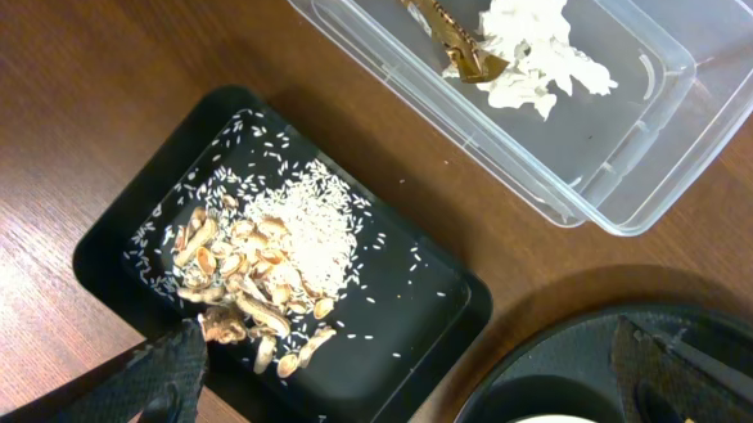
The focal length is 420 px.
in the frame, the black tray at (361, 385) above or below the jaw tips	below
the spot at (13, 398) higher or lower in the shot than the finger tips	lower
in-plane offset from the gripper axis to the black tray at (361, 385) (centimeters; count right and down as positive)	[-4.2, 22.3]
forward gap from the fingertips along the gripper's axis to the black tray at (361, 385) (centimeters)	16.9
